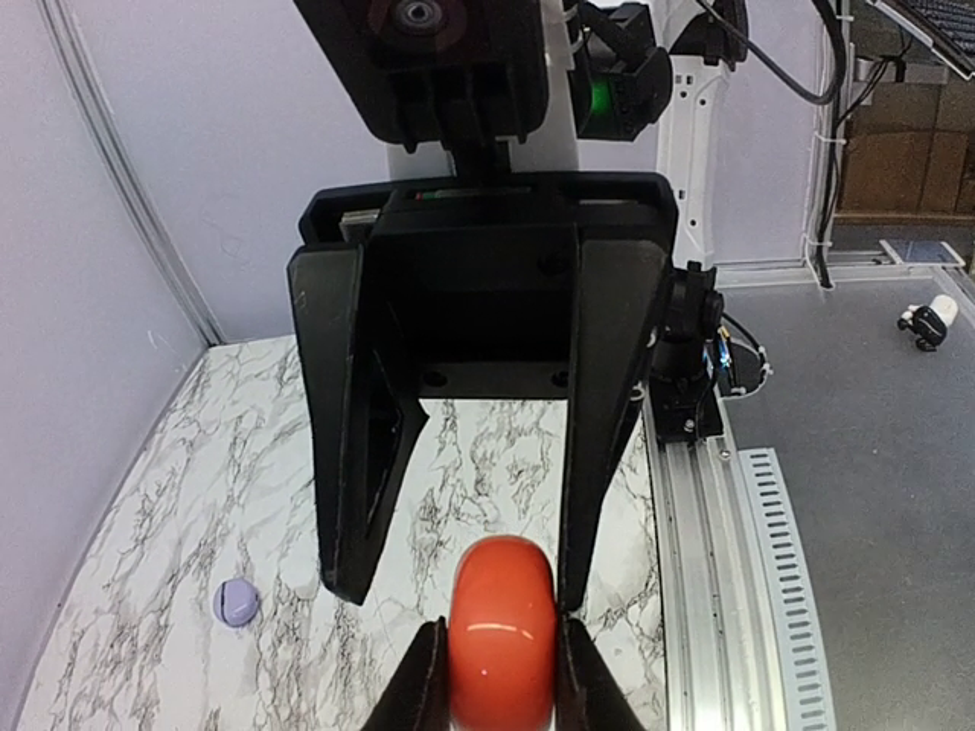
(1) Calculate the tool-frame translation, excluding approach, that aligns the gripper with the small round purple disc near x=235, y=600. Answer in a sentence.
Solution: To center the small round purple disc near x=235, y=600 on the tool axis, the gripper moves 25.4 cm to the left and 28.5 cm down.
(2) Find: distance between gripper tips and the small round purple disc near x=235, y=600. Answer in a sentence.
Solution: From the fingertips, the distance to the small round purple disc near x=235, y=600 comes to 44.5 cm.
